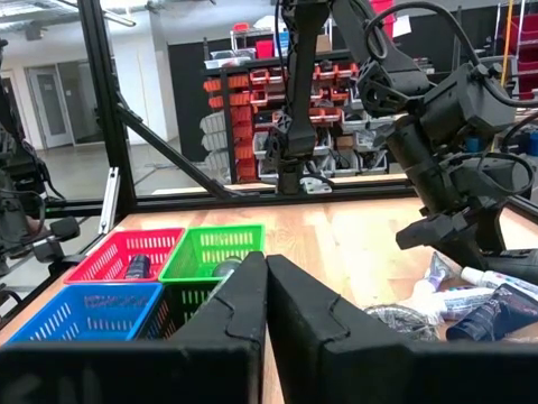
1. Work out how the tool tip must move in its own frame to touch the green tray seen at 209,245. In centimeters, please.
It's 4 centimeters left, 19 centimeters down and 37 centimeters forward in the gripper's frame.
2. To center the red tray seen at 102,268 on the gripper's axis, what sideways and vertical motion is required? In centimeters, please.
The alignment correction needed for the red tray seen at 102,268 in the end effector's frame is 18 centimeters left and 20 centimeters down.
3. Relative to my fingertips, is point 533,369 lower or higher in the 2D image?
In the 2D image, point 533,369 appears lower than the fingertips.
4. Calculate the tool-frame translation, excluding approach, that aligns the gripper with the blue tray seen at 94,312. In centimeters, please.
Aligning the claw with the blue tray seen at 94,312 in gripper coordinates takes 16 centimeters left and 20 centimeters down.
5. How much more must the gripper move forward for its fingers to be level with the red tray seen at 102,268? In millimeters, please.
It's 335 millimeters.
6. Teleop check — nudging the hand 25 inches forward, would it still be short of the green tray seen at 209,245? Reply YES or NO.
NO
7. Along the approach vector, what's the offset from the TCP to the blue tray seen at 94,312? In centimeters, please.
24 centimeters or so.
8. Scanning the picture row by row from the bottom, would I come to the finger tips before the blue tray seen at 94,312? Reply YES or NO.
NO.
